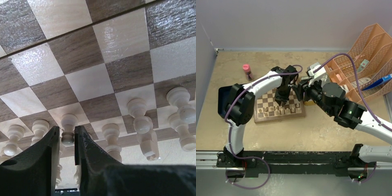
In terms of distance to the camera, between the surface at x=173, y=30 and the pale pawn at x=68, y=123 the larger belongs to the pale pawn at x=68, y=123.
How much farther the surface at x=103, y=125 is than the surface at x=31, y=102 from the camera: 3 centimeters.
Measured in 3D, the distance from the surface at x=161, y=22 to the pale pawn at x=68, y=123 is 11 centimeters.
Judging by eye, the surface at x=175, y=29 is 11 centimeters from the camera.
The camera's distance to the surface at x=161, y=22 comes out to 11 centimeters.
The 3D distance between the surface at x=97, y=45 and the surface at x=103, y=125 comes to 9 centimeters.
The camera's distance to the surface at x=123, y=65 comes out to 13 centimeters.
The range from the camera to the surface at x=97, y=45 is 11 centimeters.
